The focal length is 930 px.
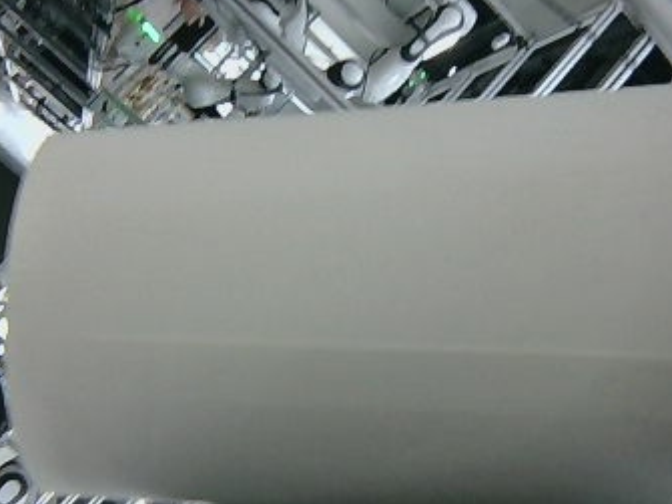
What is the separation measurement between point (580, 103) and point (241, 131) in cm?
4.6

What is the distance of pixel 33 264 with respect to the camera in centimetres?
12.3

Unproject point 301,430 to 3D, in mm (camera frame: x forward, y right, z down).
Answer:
(116, -4, 22)

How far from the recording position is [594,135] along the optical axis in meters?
0.11

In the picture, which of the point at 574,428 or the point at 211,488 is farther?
the point at 211,488

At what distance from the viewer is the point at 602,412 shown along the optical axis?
0.342 feet

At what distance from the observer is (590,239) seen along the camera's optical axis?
105 millimetres

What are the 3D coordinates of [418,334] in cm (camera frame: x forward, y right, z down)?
(10.8, 1.0, 1.0)

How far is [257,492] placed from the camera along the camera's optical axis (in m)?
0.13

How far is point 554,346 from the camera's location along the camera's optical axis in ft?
0.34

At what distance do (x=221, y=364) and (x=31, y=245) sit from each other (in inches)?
1.18

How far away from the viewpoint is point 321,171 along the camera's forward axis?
118mm

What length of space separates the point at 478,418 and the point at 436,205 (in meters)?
0.03

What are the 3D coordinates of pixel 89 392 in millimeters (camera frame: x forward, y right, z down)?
(123, -32, 18)

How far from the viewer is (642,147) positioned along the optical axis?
0.11 metres

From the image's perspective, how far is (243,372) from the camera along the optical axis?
4.53 inches

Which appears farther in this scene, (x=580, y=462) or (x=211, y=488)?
(x=211, y=488)

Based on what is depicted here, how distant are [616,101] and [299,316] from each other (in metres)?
0.05

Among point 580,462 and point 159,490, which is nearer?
point 580,462
